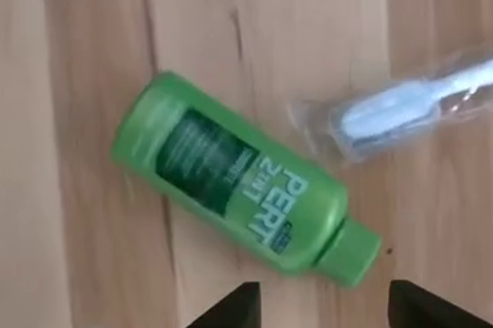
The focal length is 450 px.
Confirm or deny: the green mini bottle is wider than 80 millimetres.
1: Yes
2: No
2: No
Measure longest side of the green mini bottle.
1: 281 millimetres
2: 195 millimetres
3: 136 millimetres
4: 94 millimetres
4: 94 millimetres
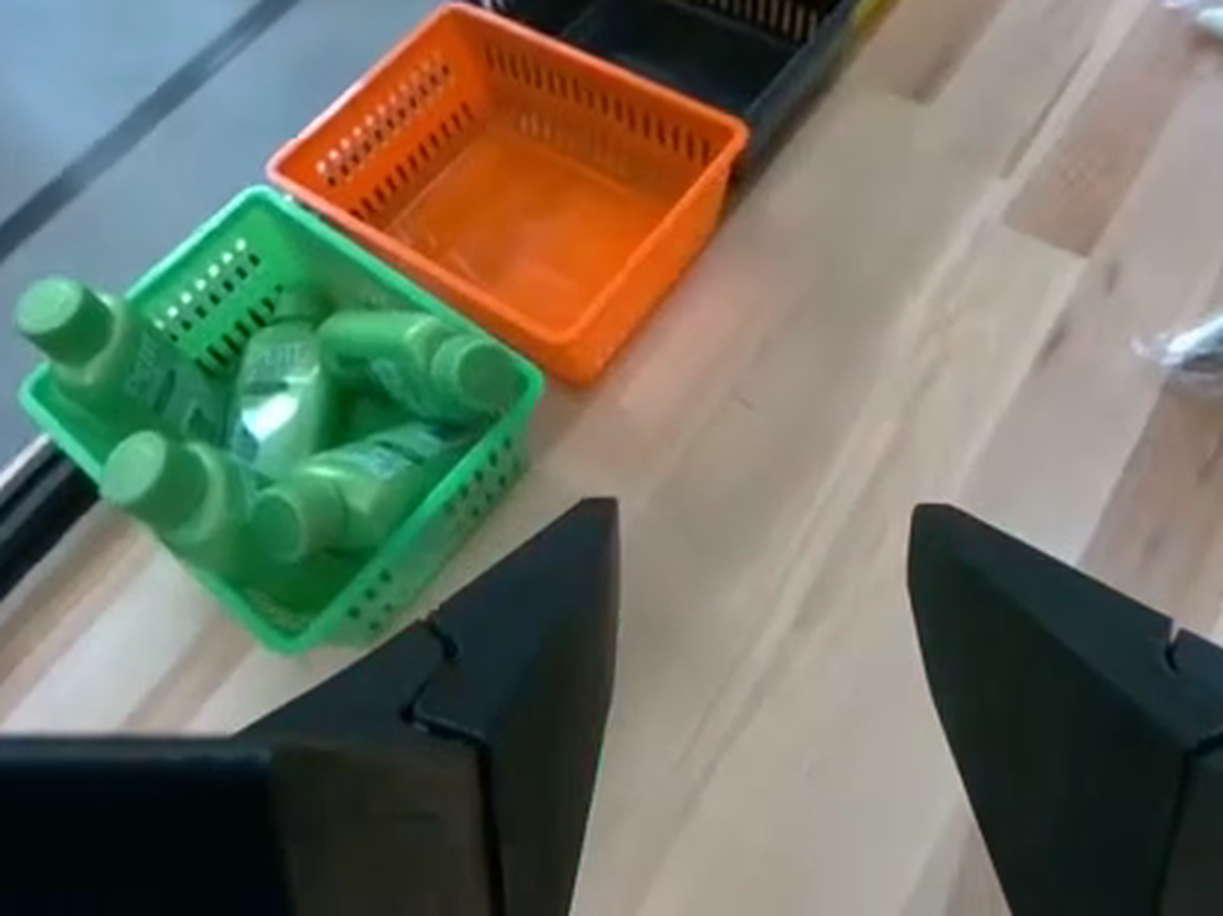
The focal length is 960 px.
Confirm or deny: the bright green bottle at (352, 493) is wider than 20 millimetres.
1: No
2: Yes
2: Yes
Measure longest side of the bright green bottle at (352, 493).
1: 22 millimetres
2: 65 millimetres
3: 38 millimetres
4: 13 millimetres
2: 65 millimetres
